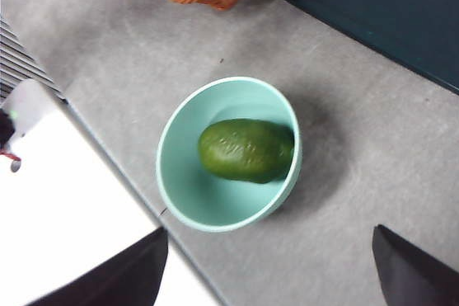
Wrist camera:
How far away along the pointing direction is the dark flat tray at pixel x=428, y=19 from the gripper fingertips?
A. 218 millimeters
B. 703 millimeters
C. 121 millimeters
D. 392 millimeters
A. 218 millimeters
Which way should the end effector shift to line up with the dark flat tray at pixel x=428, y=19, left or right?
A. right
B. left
A. right
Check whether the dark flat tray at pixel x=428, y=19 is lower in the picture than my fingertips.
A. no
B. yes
A. no
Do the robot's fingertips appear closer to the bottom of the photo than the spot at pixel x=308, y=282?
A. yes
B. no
B. no
